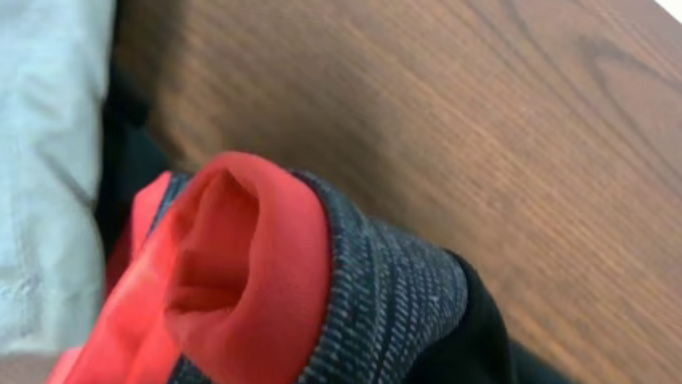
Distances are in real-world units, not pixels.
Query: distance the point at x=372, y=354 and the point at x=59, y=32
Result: Roughly 0.106 m in a straight line.
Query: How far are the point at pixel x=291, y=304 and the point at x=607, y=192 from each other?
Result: 0.285 m
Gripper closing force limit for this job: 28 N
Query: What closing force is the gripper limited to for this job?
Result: The gripper's closing force is limited to 28 N.
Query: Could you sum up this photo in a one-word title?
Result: Fabric
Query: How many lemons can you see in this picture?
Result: There are no lemons in this picture.
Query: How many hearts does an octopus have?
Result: Three hearts
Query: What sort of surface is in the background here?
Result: A brown wood-grain surface
